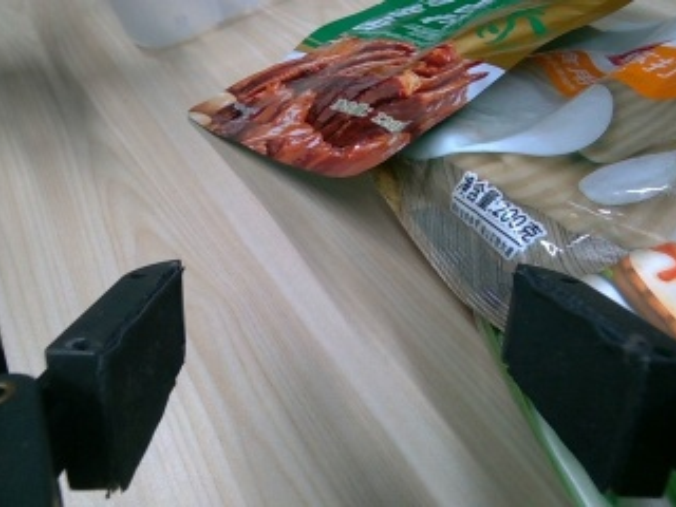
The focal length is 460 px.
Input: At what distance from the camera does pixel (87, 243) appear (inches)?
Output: The depth is 8.1 in.
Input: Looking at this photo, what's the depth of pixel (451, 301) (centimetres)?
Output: I'd say 17.8 cm.
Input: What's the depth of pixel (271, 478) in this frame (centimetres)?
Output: That's 14.4 cm.
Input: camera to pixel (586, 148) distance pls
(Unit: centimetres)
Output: It's roughly 15.5 cm from the lens.
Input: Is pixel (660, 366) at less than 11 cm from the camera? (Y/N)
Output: Y
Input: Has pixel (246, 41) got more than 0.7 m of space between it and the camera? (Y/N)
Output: N
